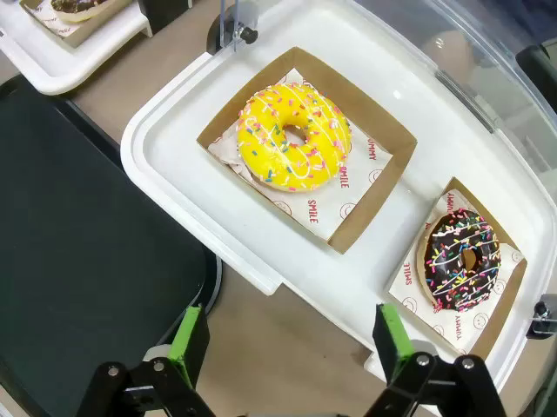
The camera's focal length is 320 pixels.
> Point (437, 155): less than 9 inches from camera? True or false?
False.
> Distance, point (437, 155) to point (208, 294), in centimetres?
Roughly 26.1 centimetres.
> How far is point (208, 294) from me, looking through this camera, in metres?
About 0.235 metres.
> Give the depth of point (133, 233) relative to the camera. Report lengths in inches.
9.5 inches or so.
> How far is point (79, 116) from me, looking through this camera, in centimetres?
That's 24.1 centimetres.
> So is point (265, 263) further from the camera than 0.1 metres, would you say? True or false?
True.
